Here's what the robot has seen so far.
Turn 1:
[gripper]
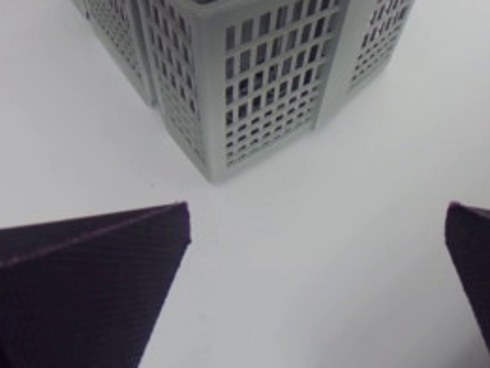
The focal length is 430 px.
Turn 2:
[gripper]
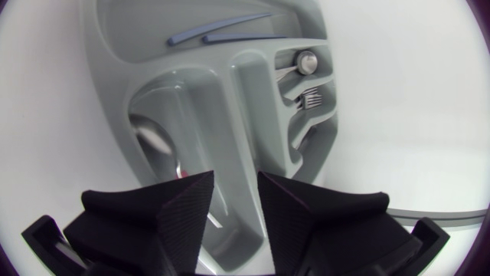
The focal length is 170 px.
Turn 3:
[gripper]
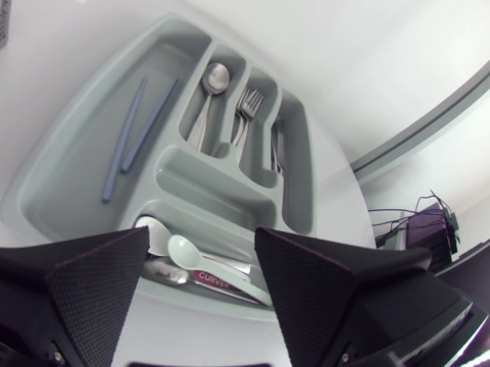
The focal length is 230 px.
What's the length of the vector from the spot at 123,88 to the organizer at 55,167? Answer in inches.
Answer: 5.3 inches
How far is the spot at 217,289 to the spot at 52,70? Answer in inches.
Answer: 11.6 inches
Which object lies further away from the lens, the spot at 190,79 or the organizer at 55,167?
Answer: the spot at 190,79
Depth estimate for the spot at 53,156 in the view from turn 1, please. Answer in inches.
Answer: 9.0 inches
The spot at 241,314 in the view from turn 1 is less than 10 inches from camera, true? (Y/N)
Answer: Y
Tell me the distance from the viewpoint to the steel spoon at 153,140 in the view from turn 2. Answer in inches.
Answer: 3.9 inches
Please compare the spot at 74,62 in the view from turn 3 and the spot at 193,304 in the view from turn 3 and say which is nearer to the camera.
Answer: the spot at 193,304 in the view from turn 3
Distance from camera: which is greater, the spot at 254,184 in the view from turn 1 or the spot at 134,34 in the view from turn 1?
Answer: the spot at 254,184 in the view from turn 1
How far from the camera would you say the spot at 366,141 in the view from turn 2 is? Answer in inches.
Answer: 21.6 inches
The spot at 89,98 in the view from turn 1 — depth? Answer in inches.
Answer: 9.7 inches
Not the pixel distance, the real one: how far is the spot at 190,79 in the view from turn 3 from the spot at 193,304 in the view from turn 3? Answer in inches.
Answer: 8.6 inches
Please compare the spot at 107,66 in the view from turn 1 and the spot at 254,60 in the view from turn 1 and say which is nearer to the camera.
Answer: the spot at 254,60 in the view from turn 1
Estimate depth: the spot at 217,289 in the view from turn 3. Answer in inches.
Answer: 7.7 inches
